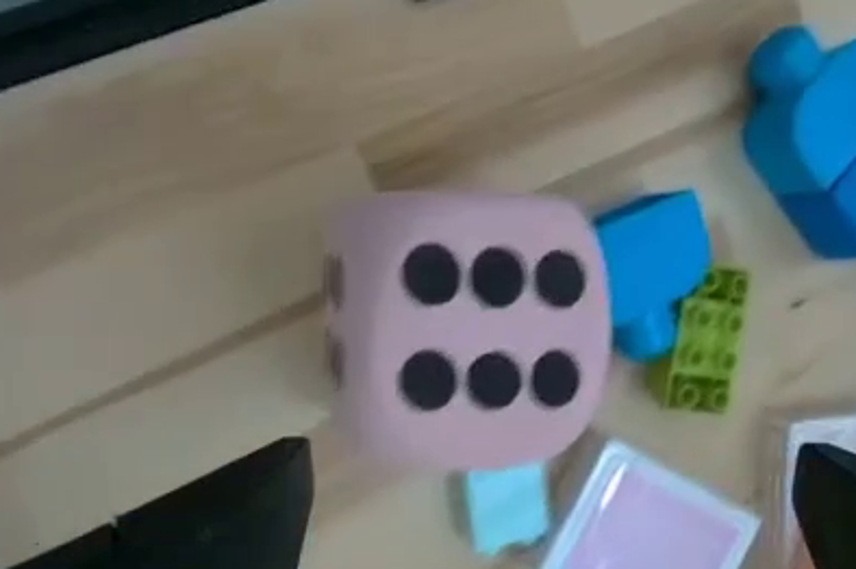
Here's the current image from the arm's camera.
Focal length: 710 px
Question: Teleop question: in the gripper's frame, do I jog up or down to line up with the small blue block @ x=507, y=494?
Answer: Down.

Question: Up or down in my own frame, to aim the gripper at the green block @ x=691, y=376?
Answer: Down.

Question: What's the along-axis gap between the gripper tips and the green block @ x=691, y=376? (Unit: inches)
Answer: 7.1 inches.

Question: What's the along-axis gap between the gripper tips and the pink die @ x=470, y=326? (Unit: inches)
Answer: 3.5 inches.

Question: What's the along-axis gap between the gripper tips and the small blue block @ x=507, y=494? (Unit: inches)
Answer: 5.7 inches.

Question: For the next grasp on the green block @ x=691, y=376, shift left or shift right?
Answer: Right.

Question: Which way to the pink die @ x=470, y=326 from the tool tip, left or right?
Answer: Left.

